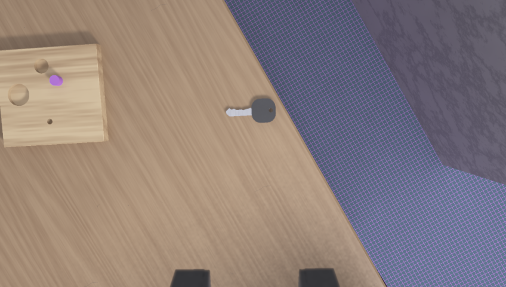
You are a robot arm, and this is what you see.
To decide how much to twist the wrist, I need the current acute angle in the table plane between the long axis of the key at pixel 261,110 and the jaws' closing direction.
2°
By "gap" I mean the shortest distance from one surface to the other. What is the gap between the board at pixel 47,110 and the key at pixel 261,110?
4.7 inches
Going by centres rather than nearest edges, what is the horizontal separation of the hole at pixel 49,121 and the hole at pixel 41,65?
2.1 inches
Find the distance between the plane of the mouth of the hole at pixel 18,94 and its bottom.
0.2 inches
